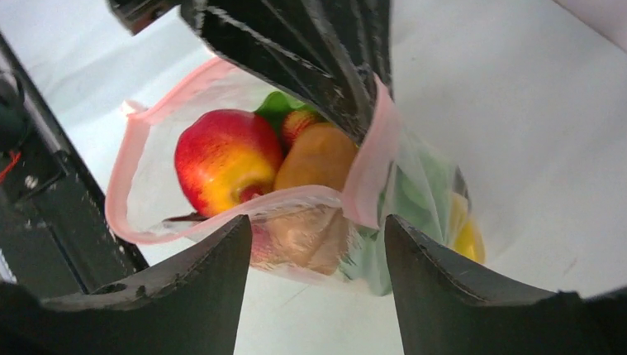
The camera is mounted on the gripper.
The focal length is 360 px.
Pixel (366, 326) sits 15.7 in from the camera.
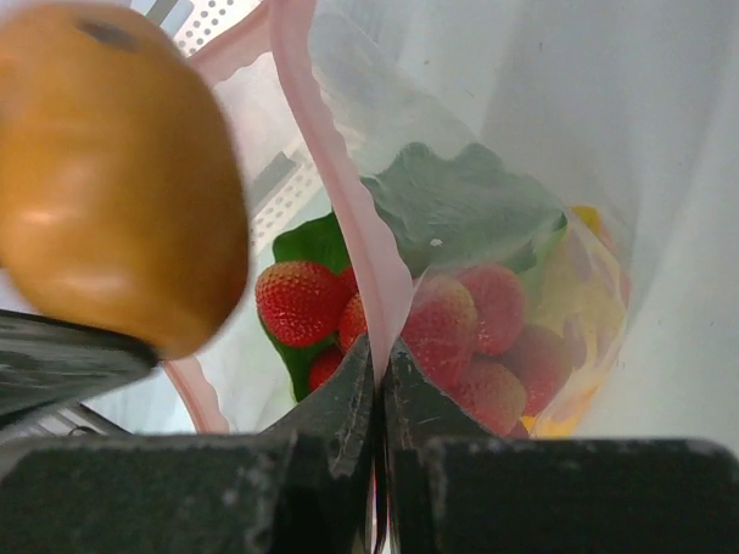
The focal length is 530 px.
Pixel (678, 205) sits 14.1 in from the camera.
